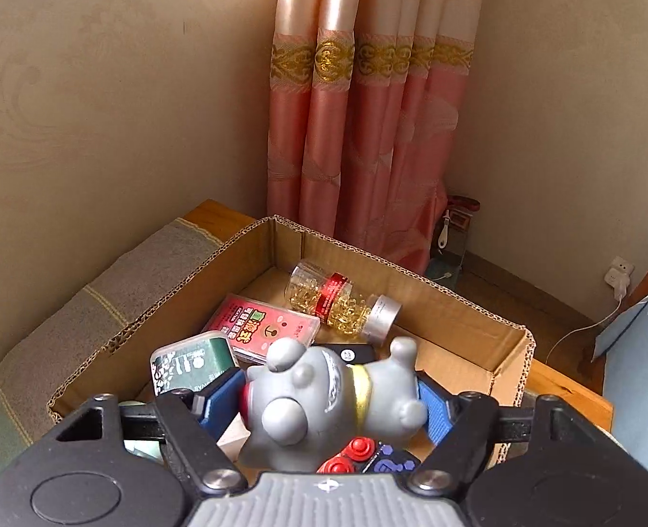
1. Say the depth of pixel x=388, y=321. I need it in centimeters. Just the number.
26.9
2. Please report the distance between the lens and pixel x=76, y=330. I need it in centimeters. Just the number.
28.7
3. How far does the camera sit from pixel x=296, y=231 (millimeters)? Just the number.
312
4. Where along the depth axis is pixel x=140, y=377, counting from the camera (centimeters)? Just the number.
23.9
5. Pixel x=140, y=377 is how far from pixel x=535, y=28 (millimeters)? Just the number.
1078
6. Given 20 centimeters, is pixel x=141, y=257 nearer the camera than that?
no
